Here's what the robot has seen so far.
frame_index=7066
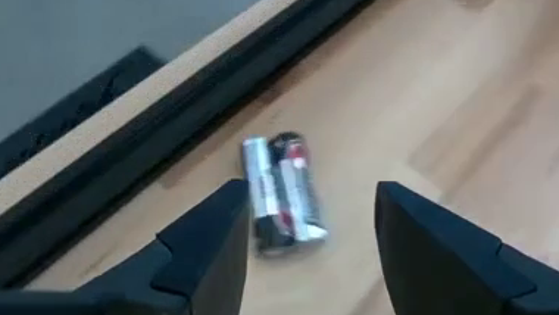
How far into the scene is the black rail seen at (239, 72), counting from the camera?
21.9 cm

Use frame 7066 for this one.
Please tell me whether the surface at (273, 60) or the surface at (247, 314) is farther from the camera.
the surface at (273, 60)

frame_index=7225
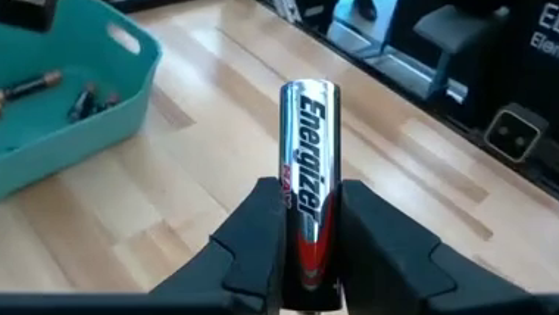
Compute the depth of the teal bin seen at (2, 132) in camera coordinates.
40.2 cm

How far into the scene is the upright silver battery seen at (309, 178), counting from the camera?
9.9 cm

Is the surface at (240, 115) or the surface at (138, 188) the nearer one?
the surface at (138, 188)

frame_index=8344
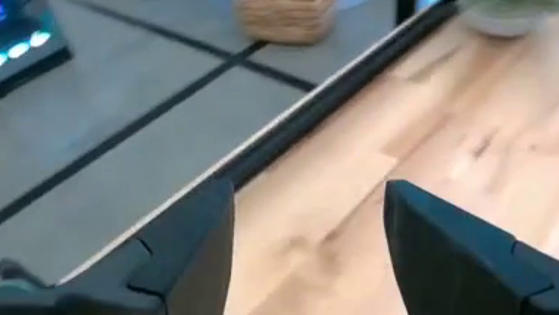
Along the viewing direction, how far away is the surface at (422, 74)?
53.9 cm

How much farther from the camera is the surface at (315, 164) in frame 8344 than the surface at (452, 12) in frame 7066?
17.7 cm

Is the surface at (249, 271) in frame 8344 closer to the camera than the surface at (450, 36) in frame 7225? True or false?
true

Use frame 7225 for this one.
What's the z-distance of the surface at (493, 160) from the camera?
50.6 cm

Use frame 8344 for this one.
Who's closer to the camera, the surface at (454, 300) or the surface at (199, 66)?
the surface at (454, 300)

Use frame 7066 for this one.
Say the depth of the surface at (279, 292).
18.6 cm

